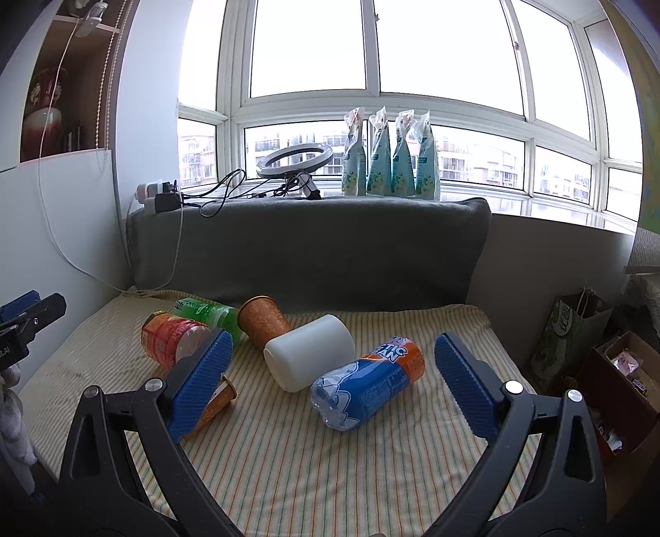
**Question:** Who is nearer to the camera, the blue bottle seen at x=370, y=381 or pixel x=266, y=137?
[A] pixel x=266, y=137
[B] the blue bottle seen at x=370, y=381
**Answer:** B

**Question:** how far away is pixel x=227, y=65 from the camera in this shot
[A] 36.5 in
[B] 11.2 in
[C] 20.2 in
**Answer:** A

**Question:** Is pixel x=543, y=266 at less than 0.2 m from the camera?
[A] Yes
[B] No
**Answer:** B

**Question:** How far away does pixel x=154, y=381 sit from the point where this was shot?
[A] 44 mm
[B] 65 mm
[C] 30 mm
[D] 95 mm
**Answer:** B

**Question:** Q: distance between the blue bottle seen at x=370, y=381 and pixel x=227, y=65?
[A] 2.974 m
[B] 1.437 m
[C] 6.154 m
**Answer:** B

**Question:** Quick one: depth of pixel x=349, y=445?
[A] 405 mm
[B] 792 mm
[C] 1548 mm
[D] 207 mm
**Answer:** D

